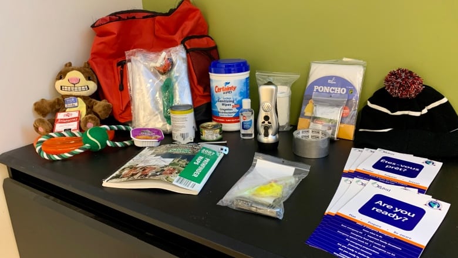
[request] In the real world, how wide is the clear plastic bag with supplies @ 266,186?
[reply] 0.5 ft
[request] Whats the length of the white plastic container of wipes @ 228,91
[reply] 0.6 ft
[request] what is distance between the clear plastic bag with supplies @ 266,186 and the rope dog toy @ 88,138
[reply] 1.5 ft
